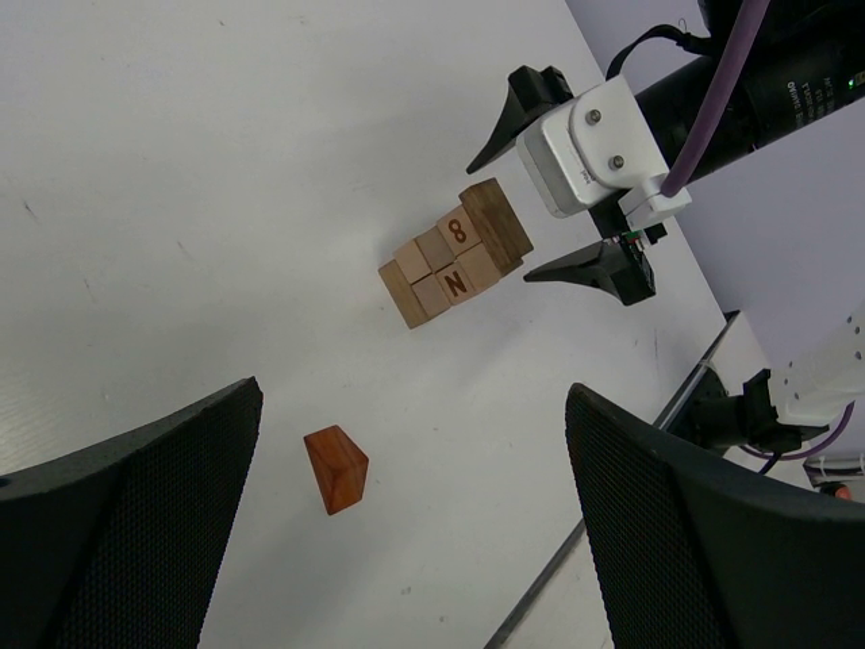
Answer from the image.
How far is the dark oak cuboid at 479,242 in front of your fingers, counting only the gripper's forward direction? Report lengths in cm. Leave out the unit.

20.4

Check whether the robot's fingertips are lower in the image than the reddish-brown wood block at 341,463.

no

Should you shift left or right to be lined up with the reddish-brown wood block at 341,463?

left

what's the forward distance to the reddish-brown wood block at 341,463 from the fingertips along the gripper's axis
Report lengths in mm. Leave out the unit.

79

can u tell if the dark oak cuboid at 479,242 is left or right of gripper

right

